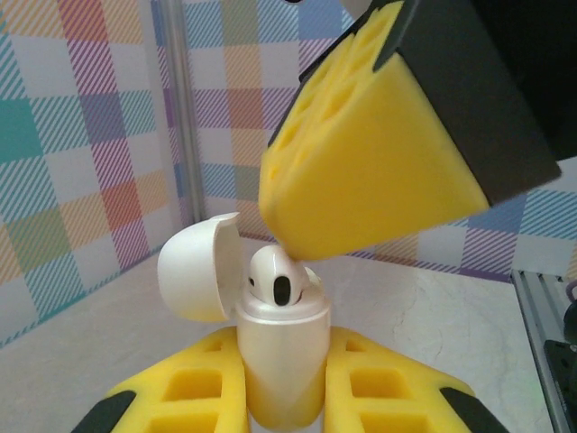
Operator: Checking: how far is point (251, 302) from my camera right now, in inches? Round it.
Robot: 3 inches
Operator: Depth order question: does point (180, 270) come after point (165, 46) going away from the camera?
Robot: No
Operator: Quick check: how far is point (213, 250) from point (575, 199), in inches? Round it.
Robot: 29 inches
